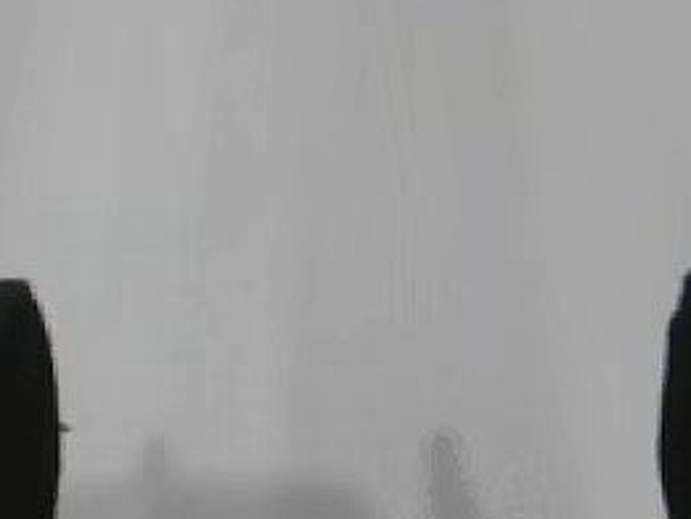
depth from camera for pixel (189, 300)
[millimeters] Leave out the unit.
312

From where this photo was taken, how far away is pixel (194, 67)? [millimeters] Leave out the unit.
344

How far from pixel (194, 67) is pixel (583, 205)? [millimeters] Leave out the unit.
109

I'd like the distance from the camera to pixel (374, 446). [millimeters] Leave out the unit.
296

